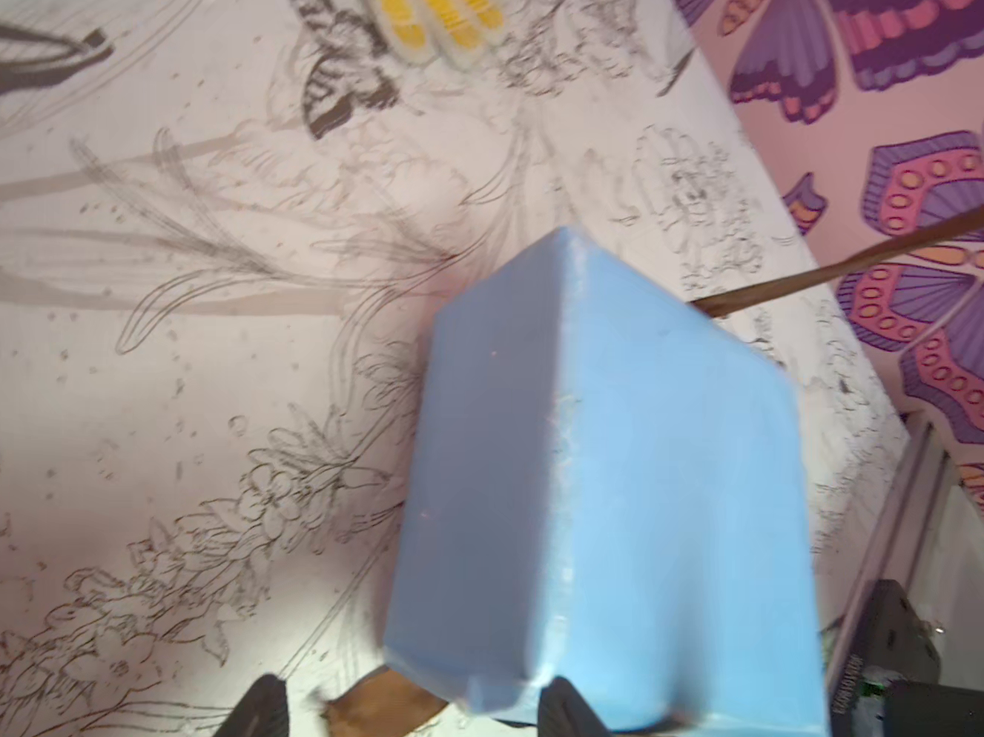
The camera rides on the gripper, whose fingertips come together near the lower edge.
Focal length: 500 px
1. relative position of the light blue paper-wrapped box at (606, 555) wrt fingertips in gripper coords
Answer in centimetres.
right: 4.7; up: 0.3; forward: 3.5
